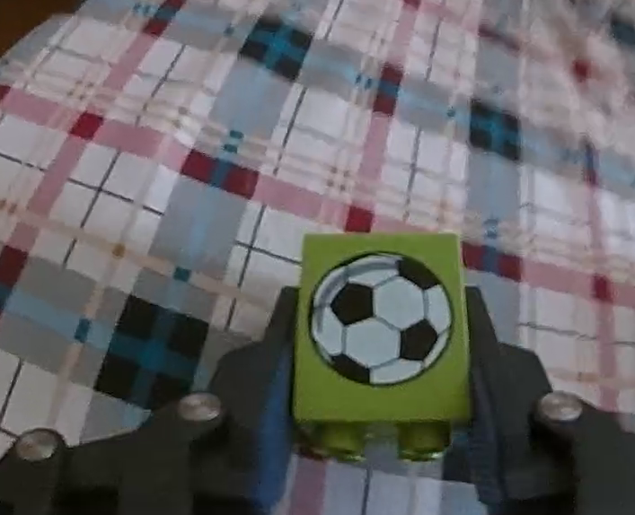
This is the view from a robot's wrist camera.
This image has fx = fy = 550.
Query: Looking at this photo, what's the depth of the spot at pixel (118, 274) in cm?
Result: 12.8 centimeters
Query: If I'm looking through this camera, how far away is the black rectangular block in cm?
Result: can't see any black rectangular block
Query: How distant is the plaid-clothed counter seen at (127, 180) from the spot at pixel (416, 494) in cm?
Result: 10.7 centimeters
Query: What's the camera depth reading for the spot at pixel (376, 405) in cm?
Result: 9.3 centimeters
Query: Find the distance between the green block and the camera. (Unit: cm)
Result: 9.9 centimeters
